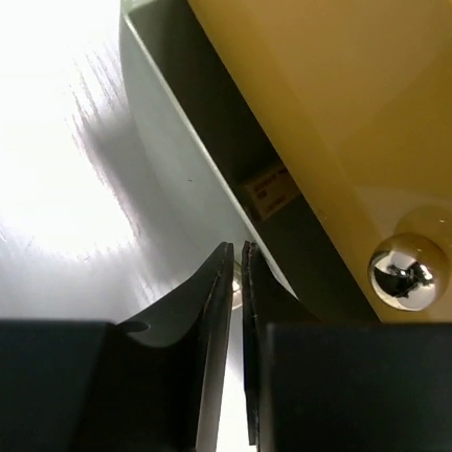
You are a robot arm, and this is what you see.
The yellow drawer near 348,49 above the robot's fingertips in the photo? yes
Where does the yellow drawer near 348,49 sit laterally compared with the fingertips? 2.9 cm right
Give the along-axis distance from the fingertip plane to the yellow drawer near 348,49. 1.1 cm
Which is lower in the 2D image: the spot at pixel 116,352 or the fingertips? the spot at pixel 116,352
